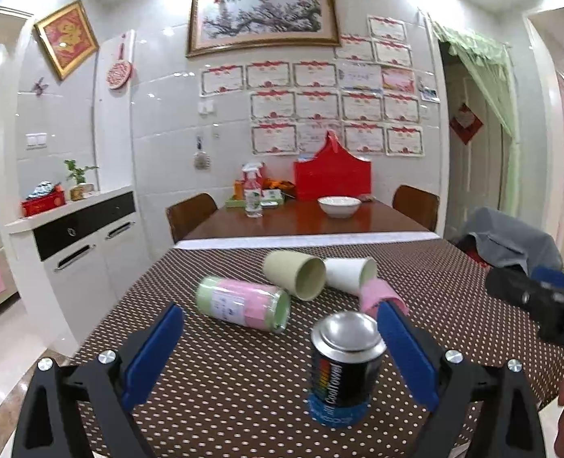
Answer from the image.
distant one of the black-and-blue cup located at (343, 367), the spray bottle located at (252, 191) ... The spray bottle.
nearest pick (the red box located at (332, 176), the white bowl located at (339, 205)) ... The white bowl.
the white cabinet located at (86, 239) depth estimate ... 102 cm.
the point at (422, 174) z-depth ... 147 cm.
